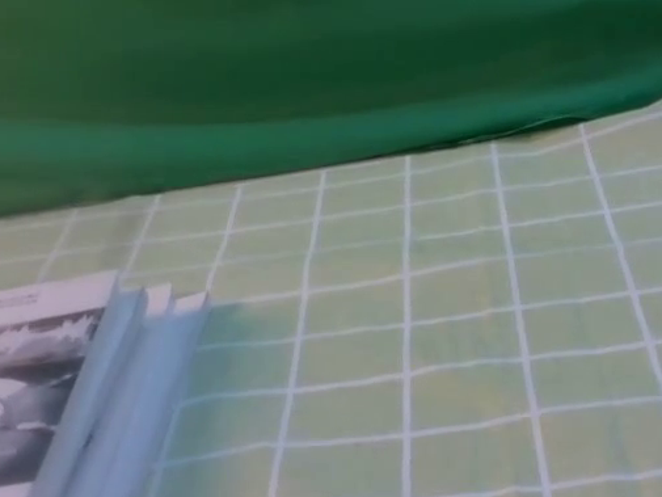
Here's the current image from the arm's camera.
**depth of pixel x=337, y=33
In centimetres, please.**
57.0 cm.

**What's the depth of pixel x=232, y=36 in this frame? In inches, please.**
22.6 in.

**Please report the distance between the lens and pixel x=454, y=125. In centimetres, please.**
57.7 cm.

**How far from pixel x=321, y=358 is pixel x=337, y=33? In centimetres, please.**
20.1 cm.

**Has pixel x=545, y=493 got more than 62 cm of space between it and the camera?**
No.

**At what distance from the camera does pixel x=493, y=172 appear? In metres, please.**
0.520 m.

